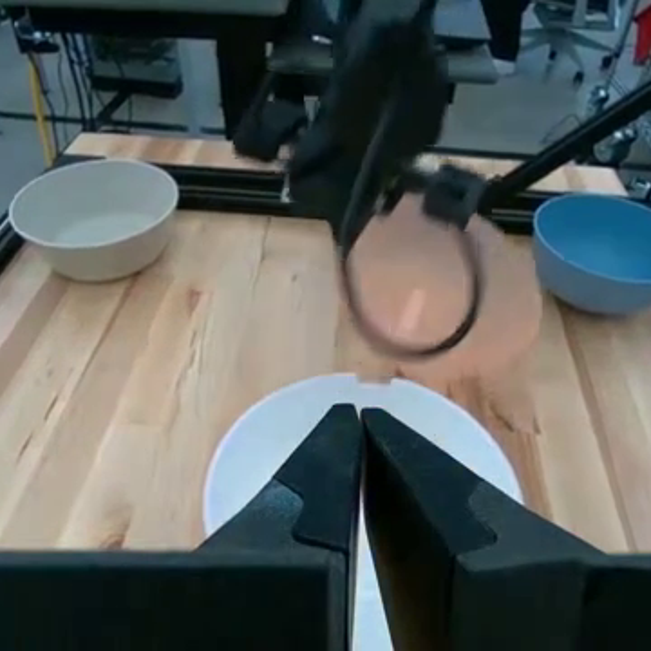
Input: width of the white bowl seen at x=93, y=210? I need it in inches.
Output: 6.3 in.
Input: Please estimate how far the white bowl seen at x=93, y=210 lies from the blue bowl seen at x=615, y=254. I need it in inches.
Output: 22.8 in.
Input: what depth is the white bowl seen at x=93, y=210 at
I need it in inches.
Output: 26.5 in.
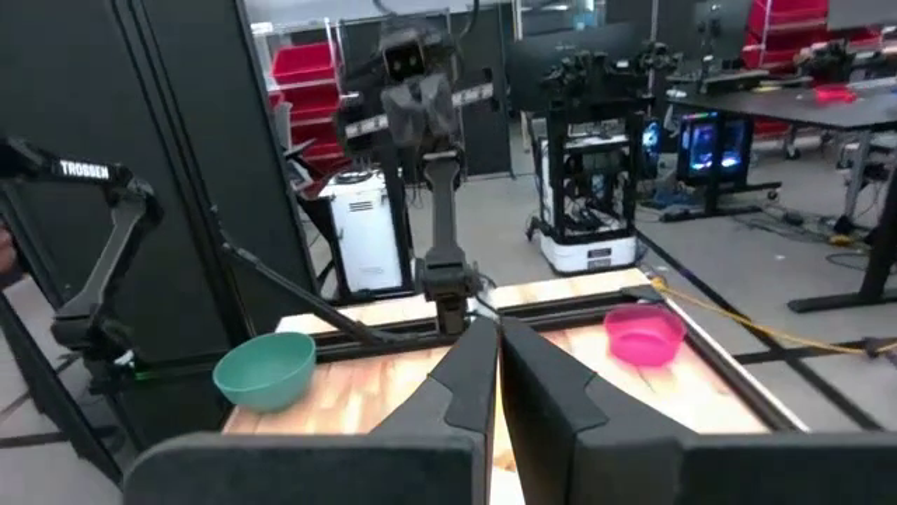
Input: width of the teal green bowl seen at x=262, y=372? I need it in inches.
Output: 5.9 in.
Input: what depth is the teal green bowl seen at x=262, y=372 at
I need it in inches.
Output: 28.6 in.
